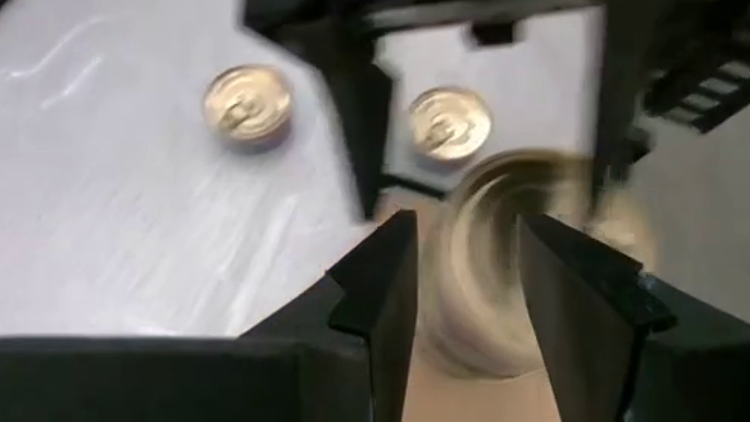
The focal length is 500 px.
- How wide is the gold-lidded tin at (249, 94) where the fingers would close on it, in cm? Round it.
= 8
